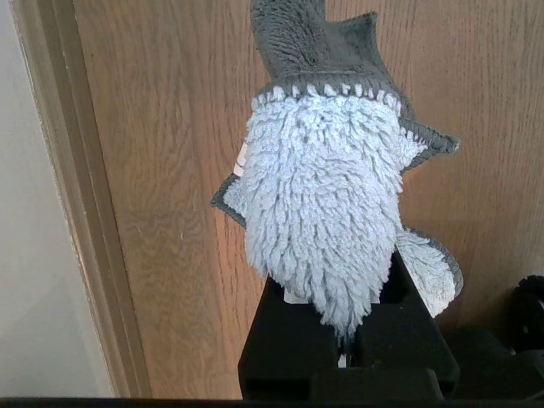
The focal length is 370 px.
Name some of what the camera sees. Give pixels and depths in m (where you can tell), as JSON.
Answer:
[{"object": "cloth", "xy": [323, 198]}, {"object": "skirting", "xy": [80, 198], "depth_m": 0.438}]

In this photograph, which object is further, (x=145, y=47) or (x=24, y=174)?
(x=145, y=47)

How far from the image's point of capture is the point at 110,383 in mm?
540

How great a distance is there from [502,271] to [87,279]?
21.86 inches

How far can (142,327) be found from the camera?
0.586 meters

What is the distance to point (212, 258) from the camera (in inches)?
20.81

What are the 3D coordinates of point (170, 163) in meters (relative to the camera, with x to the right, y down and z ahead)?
(-0.127, -0.051, 0.476)

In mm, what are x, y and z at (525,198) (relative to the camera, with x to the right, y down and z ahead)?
(330, -7, 460)

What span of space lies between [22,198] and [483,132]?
50.4 centimetres

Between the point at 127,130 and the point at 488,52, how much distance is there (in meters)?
0.427

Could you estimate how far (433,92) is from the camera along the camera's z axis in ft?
1.377

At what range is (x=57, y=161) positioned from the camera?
0.408 metres

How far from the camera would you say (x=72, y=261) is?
0.450 m

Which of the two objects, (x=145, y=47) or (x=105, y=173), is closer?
(x=145, y=47)

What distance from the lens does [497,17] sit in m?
0.383

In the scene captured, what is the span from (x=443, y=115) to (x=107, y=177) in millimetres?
423

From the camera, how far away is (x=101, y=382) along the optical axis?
52.0 centimetres

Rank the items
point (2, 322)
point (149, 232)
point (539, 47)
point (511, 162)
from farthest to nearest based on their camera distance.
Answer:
1. point (149, 232)
2. point (511, 162)
3. point (539, 47)
4. point (2, 322)
